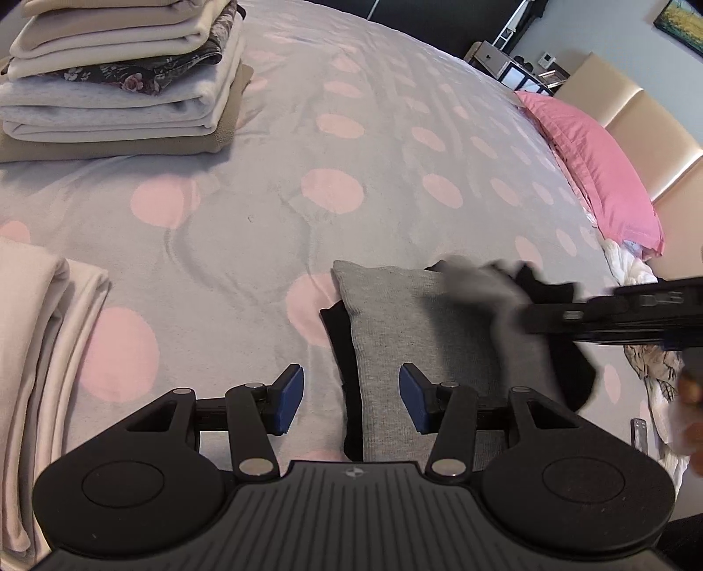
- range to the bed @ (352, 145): 41.5cm
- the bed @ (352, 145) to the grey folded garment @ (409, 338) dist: 28.4cm
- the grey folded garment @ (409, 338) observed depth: 27.1cm
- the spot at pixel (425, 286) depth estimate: 30.8cm
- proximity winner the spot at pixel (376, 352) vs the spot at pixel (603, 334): the spot at pixel (603, 334)
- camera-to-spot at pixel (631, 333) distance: 12.2cm
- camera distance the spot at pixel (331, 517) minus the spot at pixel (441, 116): -57.3cm
